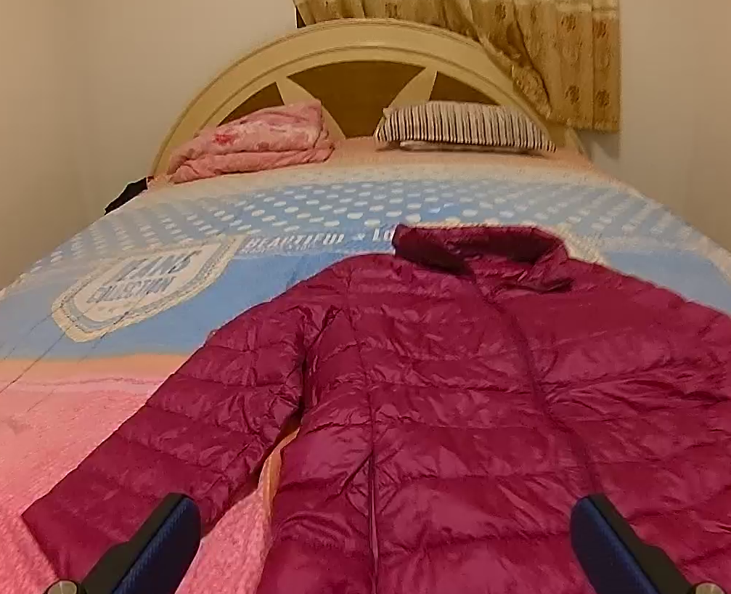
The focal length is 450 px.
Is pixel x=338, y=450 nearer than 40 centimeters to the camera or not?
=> Yep
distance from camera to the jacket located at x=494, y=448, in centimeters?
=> 28.4
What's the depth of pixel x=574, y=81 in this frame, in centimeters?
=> 158.0
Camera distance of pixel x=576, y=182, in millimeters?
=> 1116
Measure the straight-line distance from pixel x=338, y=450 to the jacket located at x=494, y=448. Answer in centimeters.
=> 10.7
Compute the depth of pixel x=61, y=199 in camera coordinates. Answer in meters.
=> 1.830
